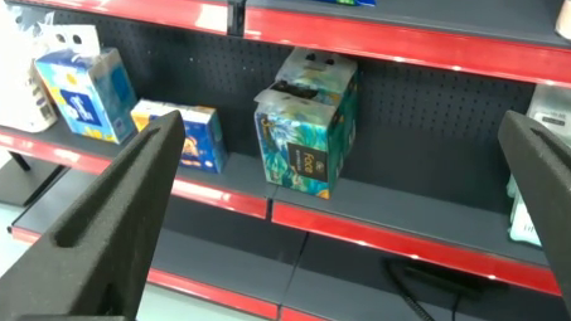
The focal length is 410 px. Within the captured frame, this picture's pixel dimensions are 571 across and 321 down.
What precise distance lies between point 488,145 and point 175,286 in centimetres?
77.2

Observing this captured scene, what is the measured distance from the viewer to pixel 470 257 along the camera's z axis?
0.68 meters

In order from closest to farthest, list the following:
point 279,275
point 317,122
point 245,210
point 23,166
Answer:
point 317,122 → point 245,210 → point 279,275 → point 23,166

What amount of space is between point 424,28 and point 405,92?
15.62 inches

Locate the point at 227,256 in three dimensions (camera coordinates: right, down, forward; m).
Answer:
(-0.140, 0.235, 1.044)

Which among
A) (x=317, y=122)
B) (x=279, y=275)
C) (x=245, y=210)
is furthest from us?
(x=279, y=275)

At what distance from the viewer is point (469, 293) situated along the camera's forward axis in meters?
0.96

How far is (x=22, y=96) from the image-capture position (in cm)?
84.4

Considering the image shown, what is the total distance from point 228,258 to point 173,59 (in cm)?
49.6

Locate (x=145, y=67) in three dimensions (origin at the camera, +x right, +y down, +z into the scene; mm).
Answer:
(-339, -229, 1023)

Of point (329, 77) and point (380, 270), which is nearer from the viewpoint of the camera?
point (329, 77)

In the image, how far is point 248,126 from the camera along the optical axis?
35.36 inches

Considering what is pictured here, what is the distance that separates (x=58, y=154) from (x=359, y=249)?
71.5cm

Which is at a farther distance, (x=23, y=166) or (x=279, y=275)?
(x=23, y=166)

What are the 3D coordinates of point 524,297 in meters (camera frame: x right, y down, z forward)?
(0.566, 0.324, 0.952)

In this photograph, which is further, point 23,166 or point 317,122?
point 23,166

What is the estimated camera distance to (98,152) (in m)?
0.85

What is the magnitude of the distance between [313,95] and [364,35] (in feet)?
0.74

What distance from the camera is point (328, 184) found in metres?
0.73

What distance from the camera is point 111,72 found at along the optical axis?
801mm

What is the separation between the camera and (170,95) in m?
1.01

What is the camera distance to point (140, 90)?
1061mm

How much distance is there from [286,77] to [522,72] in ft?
1.27
